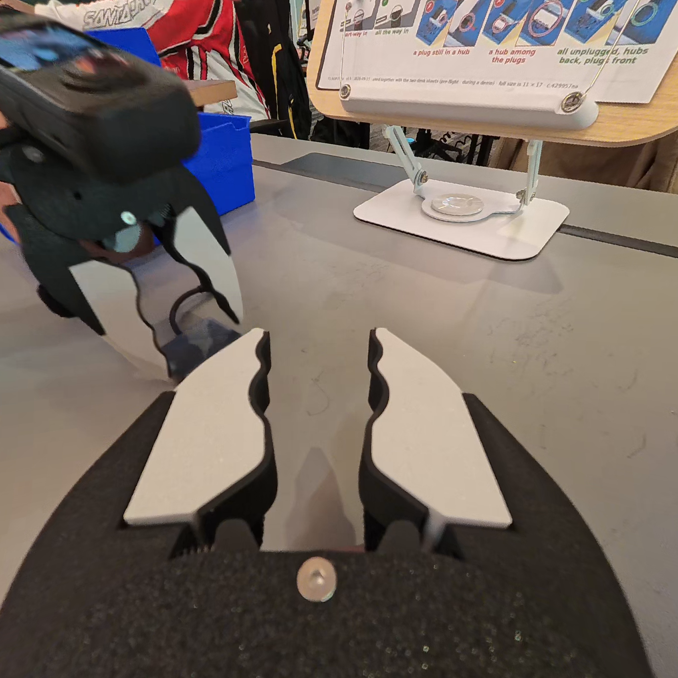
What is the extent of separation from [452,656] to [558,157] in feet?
5.679

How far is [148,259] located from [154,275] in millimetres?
43

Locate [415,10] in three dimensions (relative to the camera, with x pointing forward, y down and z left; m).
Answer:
(0.299, -0.281, -0.064)

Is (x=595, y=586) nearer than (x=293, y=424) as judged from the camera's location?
Yes

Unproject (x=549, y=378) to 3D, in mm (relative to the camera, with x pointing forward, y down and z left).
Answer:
(230, 28, -143)

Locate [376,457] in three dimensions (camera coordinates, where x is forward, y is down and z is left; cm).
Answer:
(7.3, 2.7, -0.8)

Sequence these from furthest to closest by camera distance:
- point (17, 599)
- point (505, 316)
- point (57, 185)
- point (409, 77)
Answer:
point (409, 77), point (505, 316), point (57, 185), point (17, 599)

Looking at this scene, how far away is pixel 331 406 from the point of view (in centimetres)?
21.6

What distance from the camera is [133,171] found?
107 mm

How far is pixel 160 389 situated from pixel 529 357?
10.74 inches

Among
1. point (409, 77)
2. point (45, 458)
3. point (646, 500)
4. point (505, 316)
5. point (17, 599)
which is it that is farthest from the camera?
point (409, 77)

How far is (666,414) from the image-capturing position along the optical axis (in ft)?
0.678

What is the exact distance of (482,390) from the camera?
224 mm

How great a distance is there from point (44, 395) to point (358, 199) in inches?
16.92

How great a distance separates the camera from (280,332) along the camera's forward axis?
27.2 centimetres

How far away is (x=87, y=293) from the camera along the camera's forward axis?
0.557ft

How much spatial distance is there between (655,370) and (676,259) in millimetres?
177

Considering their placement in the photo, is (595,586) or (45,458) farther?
(45,458)

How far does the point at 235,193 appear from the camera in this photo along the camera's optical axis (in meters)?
0.460

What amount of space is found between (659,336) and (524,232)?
171 millimetres

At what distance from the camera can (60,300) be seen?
16.2cm

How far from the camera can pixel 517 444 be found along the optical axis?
0.256ft

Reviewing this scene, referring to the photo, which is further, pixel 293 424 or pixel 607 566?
pixel 293 424
